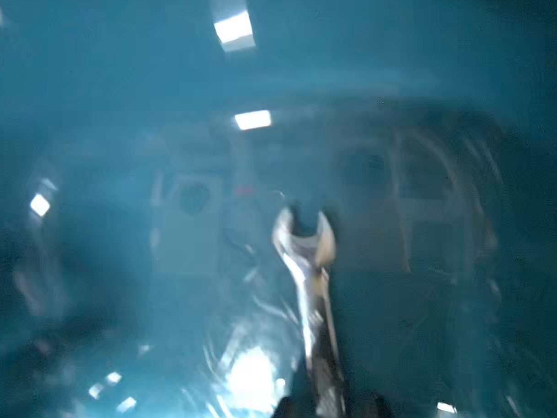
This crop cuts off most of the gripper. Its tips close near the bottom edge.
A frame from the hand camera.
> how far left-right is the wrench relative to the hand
0.6 cm left.
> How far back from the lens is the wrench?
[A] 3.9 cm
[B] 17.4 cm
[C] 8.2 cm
[C] 8.2 cm
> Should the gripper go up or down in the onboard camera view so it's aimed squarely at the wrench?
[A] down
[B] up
[B] up
